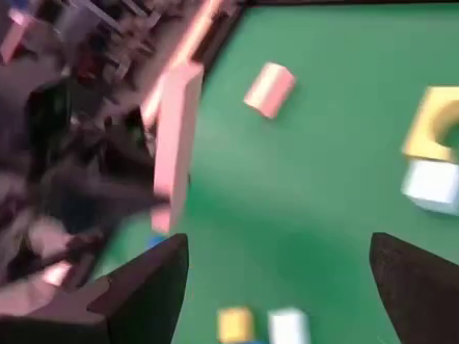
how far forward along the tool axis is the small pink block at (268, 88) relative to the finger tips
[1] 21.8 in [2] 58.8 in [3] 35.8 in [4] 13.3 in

[4]

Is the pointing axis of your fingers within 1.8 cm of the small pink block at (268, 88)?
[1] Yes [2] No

[2]

